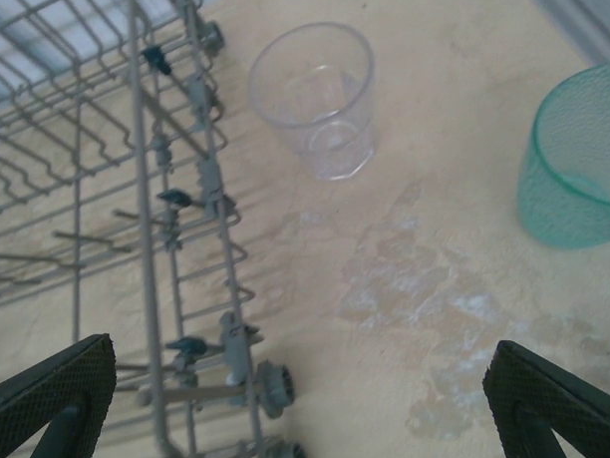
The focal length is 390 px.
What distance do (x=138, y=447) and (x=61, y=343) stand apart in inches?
4.64

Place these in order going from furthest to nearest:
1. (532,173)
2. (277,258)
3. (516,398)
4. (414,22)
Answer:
(414,22)
(277,258)
(532,173)
(516,398)

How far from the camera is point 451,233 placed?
280 millimetres

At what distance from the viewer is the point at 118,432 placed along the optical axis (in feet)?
0.96

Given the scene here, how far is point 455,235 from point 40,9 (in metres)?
0.50

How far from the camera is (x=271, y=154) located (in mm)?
346

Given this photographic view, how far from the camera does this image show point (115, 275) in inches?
13.55

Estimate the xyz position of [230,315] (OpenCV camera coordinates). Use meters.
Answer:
(-0.042, 0.049, 0.221)

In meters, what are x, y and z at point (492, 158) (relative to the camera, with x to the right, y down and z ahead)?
(0.139, -0.052, 0.292)

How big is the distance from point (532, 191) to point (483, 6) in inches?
8.64

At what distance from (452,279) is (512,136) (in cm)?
12.0

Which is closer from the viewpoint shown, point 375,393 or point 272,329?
point 375,393

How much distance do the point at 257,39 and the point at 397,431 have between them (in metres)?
0.37

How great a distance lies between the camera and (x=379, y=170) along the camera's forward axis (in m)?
0.31

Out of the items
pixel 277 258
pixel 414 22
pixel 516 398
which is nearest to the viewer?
pixel 516 398

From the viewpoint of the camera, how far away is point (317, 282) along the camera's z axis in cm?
29.4

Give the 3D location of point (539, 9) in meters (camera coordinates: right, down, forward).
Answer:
(0.195, -0.183, 0.327)

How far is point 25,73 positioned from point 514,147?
1.887ft

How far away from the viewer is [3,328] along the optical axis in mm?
357

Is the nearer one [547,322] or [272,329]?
[547,322]

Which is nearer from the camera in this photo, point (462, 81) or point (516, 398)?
point (516, 398)

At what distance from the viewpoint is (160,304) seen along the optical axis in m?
0.32

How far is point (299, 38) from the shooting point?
268 millimetres
